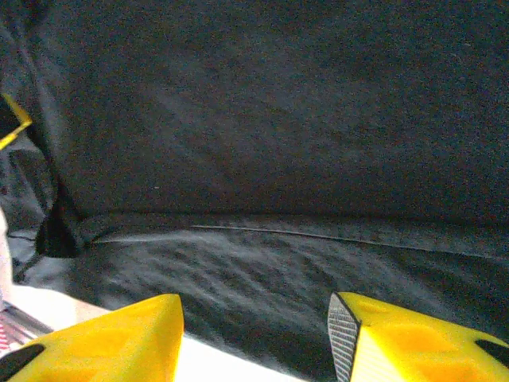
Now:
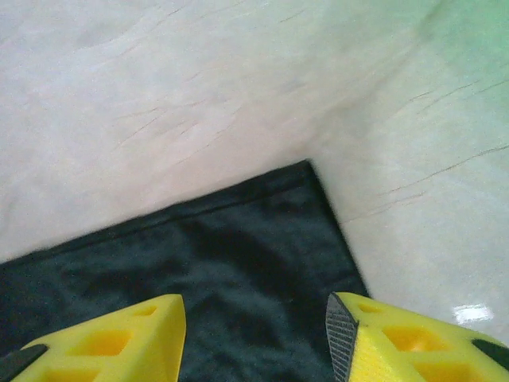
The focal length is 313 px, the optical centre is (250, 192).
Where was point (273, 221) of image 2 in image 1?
out of view
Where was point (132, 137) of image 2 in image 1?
out of view
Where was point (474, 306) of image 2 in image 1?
out of view
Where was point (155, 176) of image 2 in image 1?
out of view
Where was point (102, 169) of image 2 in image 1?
out of view
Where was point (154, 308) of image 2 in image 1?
on the gripper
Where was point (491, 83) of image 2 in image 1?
out of view
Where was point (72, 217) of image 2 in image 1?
out of view
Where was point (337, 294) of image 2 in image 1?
on the gripper
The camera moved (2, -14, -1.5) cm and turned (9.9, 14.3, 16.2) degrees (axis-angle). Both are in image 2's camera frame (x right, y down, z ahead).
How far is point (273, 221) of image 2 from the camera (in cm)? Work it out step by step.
Same point in image 1: out of view, so can't triangulate
Depth by eye ≈ 16.9 cm
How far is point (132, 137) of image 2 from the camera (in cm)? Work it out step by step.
Same point in image 1: out of view, so can't triangulate
Depth by eye ≈ 18.7 cm
